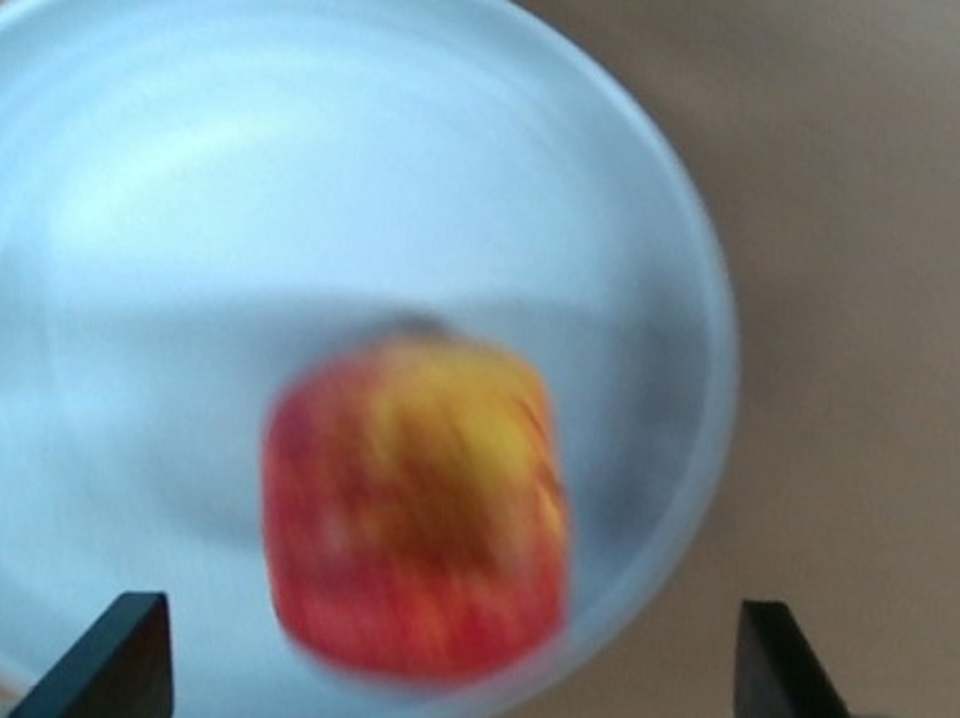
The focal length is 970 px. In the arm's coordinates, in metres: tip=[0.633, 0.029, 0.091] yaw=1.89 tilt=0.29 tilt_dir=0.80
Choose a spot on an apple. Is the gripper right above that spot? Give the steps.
Apple: at (417, 517)
Going straight down, the gripper lands at: (434, 476)
Offset right in the picture ≈ -0.005 m
Offset up in the picture ≈ -0.009 m
Picture right, in the arm's axes = (cos(yaw), sin(yaw)) = (cos(1.89), sin(1.89)) = (-0.314, 0.949)
Picture up, in the arm's axes = (-sin(yaw), cos(yaw)) = (-0.949, -0.314)
Move = offset right × picture right + offset up × picture up = -0.005 × (-0.314, 0.949) + (-0.009) × (-0.949, -0.314) = (0.010, -0.002) m
New position = tip + move = (0.633, 0.029) + (0.010, -0.002) = (0.643, 0.027) m
Distance to move = √(0.010² + (-0.002)²) = 0.010 m
Lined up (within 0.02 m)? 0.010 < 0.02, so yes
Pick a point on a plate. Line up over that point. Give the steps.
Plate: at (205, 163)
Going straight down, the gripper lands at: (434, 476)
Offset right in the picture ≈ -0.047 m
Offset up in the picture ≈ 0.069 m
Picture right, in the arm's axes = (cos(yaw), sin(yaw)) = (cos(1.89), sin(1.89)) = (-0.314, 0.949)
Picture up, in the arm's axes = (-sin(yaw), cos(yaw)) = (-0.949, -0.314)
Move = offset right × picture right + offset up × picture up = -0.047 × (-0.314, 0.949) + 0.069 × (-0.949, -0.314) = (-0.051, -0.066) m
New position = tip + move = (0.633, 0.029) + (-0.051, -0.066) = (0.582, -0.037) m
Distance to move = √((-0.051)² + (-0.066)²) = 0.083 m
Lined up before the move (within 0.02 m)? 0.083 ≥ 0.02, so no
